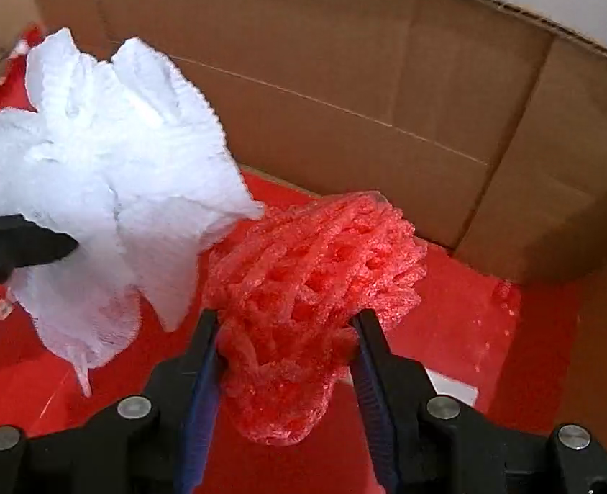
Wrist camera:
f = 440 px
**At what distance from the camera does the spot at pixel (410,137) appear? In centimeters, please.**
15.8 centimeters.

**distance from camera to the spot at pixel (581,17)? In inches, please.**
31.2 inches.

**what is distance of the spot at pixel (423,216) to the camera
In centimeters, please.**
18.9 centimeters.

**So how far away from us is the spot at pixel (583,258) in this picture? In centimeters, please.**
15.9 centimeters.

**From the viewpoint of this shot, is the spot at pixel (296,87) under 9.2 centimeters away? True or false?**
False.

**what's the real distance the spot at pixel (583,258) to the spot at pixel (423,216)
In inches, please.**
2.9 inches.

